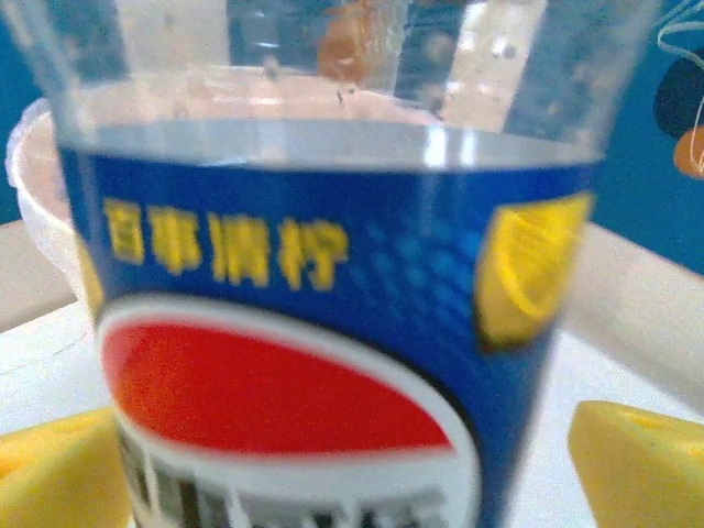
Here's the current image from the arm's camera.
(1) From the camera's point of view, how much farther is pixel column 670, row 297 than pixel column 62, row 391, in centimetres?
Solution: 10.5
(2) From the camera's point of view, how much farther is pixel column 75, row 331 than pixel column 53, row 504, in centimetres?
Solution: 43.5
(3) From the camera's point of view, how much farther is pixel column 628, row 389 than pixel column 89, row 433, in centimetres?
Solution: 45.4
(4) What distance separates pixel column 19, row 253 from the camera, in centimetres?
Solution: 46.9
